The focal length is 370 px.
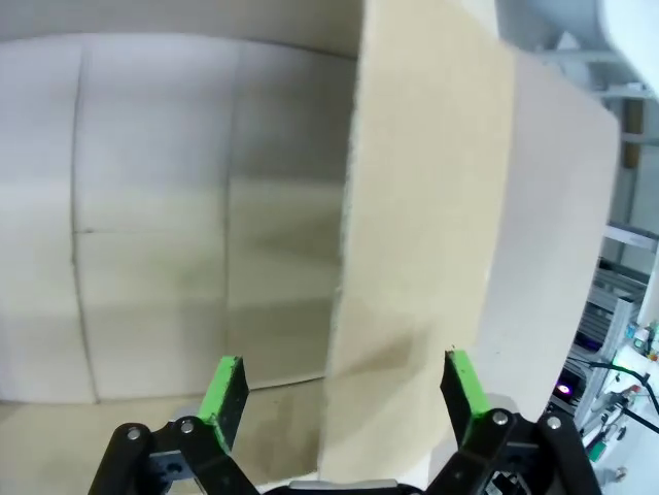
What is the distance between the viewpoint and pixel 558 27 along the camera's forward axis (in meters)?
1.313

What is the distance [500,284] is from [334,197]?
22.3 cm

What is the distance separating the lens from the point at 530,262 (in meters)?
0.383

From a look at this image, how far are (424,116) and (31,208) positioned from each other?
22.1 cm

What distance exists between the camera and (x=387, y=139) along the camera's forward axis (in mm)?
112

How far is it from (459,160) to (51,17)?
207 millimetres

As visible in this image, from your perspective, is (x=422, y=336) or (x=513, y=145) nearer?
(x=422, y=336)

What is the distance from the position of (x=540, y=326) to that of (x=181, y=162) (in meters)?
0.458

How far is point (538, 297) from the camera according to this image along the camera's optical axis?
0.412 metres

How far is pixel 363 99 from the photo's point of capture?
0.332ft

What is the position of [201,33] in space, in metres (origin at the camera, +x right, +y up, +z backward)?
(-0.075, 0.129, -0.181)

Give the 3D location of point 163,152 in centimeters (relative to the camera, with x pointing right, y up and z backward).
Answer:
(-10.0, 6.2, -20.1)

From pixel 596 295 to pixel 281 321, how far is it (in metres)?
1.433

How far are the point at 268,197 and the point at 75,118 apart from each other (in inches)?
5.27

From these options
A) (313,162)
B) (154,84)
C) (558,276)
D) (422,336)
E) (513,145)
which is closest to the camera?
(422,336)

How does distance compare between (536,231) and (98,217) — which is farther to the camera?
(536,231)

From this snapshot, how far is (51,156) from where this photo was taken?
0.171 meters

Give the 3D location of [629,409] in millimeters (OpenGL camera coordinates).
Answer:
(1481, -761, -1299)

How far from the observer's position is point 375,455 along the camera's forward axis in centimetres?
16.1

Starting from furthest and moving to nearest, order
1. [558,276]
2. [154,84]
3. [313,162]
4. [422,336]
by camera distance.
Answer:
[558,276] > [313,162] > [154,84] > [422,336]

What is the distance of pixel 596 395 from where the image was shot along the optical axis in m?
1.113

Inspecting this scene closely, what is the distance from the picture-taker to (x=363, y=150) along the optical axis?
10.6 centimetres
